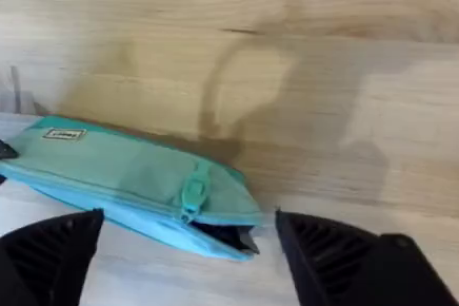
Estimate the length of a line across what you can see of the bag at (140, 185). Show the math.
Actual size ≈ 21.7 cm
Edges: (7, 141), (257, 225)
Apparent size = √((257 - 7)² + (225 - 141)²) = 264 px
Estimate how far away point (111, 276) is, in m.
0.411
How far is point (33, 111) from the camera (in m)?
0.382
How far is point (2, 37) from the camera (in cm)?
36.9
